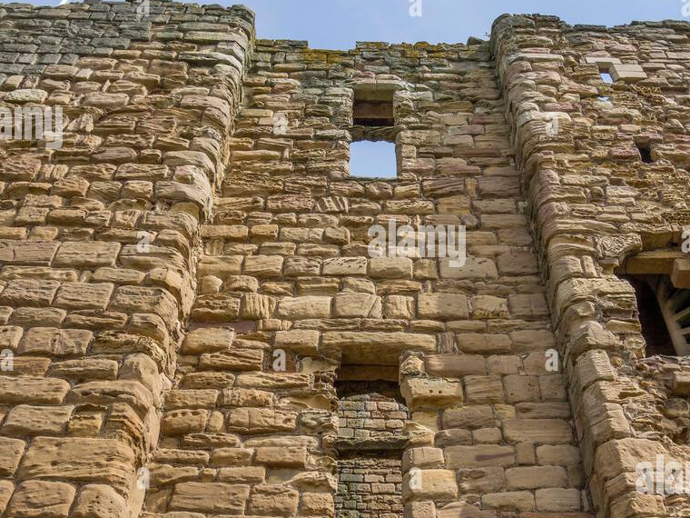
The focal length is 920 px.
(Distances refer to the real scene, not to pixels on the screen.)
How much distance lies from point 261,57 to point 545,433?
17.8 feet

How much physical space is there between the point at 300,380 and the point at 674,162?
386 centimetres

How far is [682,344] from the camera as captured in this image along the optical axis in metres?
6.82

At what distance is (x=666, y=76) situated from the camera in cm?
891

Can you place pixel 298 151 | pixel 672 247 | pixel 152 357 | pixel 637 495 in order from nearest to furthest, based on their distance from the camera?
pixel 637 495 → pixel 152 357 → pixel 672 247 → pixel 298 151

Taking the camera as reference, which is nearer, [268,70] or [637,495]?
[637,495]

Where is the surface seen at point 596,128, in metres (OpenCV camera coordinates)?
(2.24, -1.16, 8.08)

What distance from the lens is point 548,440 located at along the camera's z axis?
227 inches

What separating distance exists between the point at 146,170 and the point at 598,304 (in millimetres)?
3627

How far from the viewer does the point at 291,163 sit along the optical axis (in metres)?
8.25

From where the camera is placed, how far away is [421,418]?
600cm

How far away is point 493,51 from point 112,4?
3.92 metres

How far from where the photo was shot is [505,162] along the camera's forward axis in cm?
823

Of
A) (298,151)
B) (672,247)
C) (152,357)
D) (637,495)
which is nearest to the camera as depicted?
(637,495)

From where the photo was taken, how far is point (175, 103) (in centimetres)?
816

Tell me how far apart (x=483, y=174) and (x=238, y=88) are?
2504mm

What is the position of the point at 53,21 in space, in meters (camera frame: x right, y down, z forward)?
(-2.81, -2.29, 9.23)

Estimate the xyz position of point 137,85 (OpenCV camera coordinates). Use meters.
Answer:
(-1.82, -1.52, 8.36)

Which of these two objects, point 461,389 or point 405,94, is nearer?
point 461,389

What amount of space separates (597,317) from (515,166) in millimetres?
2312

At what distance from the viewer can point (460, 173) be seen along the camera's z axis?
26.5 ft

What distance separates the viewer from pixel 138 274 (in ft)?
21.0

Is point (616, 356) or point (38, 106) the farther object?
point (38, 106)
